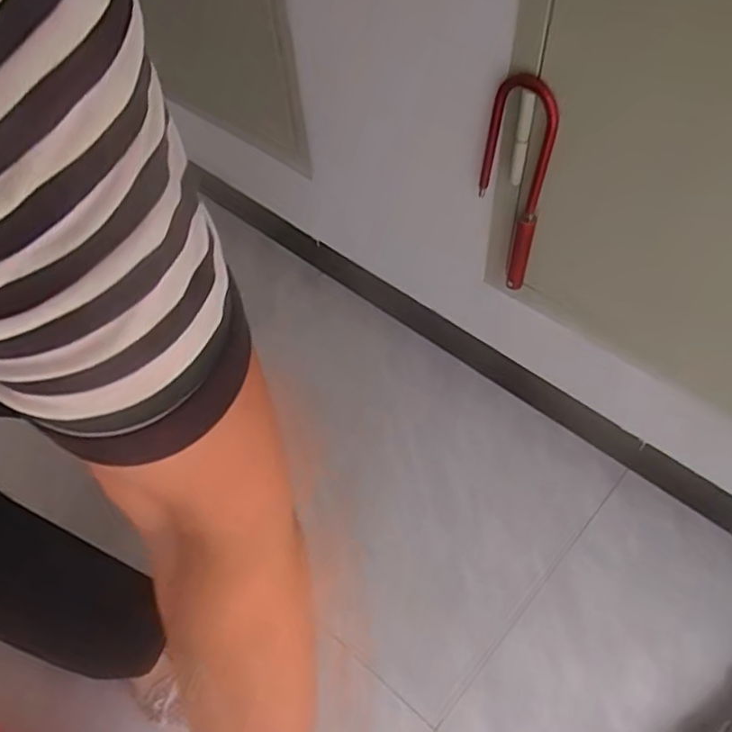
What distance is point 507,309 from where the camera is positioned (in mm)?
1099

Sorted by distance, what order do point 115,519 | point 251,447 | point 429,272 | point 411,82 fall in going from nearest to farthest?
point 251,447
point 115,519
point 411,82
point 429,272

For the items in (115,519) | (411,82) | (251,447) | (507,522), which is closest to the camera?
(251,447)

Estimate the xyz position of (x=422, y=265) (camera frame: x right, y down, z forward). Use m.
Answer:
(0.113, -0.192, 1.206)

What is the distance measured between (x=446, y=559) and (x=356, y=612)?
7.20 inches

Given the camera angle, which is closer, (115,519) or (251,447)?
(251,447)

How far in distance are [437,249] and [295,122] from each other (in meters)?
0.362

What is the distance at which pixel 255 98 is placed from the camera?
4.014 feet

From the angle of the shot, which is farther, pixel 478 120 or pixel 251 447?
pixel 478 120

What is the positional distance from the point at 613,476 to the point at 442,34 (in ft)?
2.513

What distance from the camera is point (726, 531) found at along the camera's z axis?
39.94 inches

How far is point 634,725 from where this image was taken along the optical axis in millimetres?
867

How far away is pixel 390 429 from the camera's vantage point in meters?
1.264

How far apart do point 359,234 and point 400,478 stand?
506mm

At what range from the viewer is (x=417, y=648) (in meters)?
0.956

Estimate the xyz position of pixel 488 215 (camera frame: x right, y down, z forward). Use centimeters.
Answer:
(19.4, -23.3, 97.7)

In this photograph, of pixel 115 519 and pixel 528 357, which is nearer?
pixel 115 519

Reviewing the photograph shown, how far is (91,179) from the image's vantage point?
0.182 meters

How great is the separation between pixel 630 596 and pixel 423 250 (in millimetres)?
712

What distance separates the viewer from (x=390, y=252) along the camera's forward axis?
126.0 cm

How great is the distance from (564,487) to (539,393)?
185 millimetres

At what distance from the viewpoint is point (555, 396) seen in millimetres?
1132

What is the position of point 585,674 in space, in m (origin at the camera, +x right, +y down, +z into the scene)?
(0.347, 0.487, 0.916)
